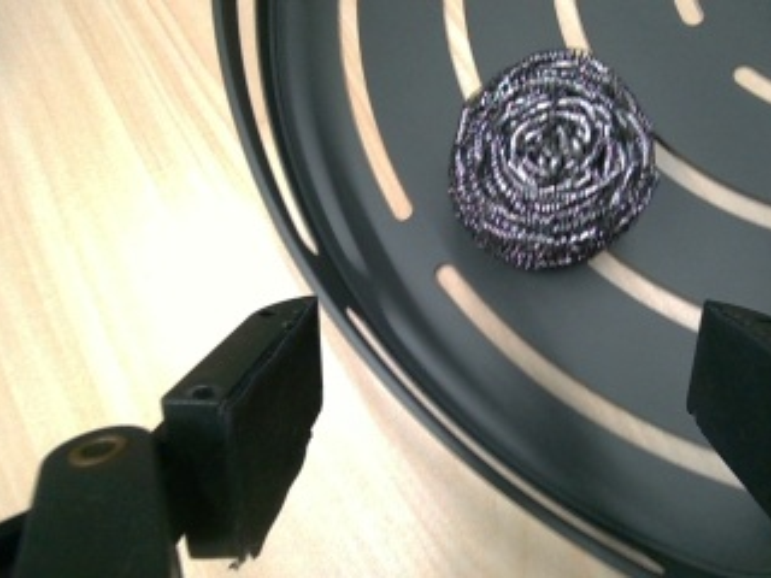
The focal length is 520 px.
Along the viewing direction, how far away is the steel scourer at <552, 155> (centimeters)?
It's about 13.6cm away.
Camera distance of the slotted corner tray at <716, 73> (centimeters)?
17.4cm from the camera.
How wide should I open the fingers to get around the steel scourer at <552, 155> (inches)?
Around 2.2in across.
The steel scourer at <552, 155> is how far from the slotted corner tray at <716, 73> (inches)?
Best guess: 3.2in.
